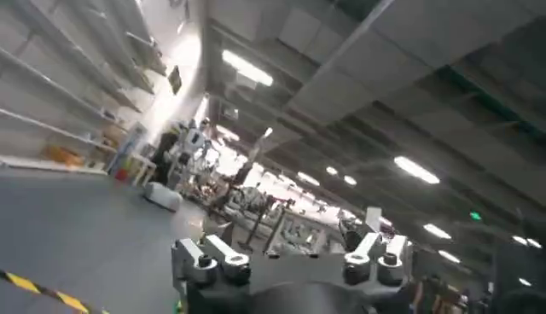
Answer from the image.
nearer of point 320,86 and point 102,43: point 102,43
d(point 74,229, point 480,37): 3.77 m
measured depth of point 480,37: 2.71 m
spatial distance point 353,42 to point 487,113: 2.52 m
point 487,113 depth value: 4.34 m
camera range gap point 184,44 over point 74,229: 3.26 m
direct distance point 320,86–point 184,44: 2.55 m
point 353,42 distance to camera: 3.63 m
